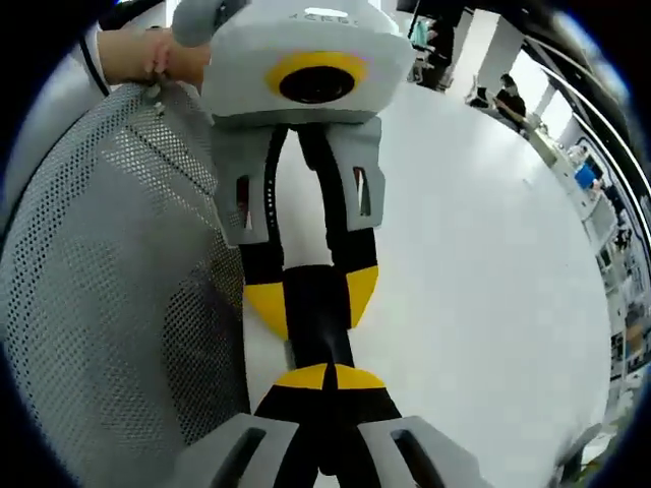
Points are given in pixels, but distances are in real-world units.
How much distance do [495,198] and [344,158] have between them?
305 millimetres

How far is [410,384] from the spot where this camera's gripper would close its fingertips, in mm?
66

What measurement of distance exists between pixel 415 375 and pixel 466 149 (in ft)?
1.305

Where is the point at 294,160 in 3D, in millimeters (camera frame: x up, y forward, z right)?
(113, 222, -36)

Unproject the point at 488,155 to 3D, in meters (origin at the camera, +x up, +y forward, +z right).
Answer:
(0.228, 0.325, 0.352)

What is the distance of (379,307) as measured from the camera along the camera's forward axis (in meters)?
0.159

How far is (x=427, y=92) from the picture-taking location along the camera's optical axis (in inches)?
18.68

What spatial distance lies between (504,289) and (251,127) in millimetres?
272

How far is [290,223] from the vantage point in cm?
18.3

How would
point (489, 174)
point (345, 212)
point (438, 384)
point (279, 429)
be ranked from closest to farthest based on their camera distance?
1. point (279, 429)
2. point (345, 212)
3. point (438, 384)
4. point (489, 174)

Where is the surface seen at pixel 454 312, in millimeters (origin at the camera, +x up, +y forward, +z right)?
(-47, 163, 114)

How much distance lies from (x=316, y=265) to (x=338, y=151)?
0.084 metres

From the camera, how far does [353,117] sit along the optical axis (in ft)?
0.267

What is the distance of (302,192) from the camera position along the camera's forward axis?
0.201 m

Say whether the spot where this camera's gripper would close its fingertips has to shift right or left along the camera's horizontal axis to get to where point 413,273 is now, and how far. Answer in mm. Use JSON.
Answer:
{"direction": "right", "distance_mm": 64}

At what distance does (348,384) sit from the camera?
81 mm

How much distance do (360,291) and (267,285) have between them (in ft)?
0.186

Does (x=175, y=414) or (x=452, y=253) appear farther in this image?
(x=452, y=253)

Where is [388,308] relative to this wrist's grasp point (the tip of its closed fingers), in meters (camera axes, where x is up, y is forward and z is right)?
(0.017, 0.032, 0.037)

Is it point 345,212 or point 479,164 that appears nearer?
point 345,212

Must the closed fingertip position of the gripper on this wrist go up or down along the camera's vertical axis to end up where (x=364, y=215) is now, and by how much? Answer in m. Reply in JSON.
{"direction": "up", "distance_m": 0.080}

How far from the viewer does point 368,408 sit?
62 mm

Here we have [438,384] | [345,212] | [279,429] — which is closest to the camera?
[279,429]

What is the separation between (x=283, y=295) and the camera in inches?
4.78

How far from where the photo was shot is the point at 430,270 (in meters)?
0.179

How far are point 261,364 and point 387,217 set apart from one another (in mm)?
168

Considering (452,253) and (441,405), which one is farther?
(452,253)
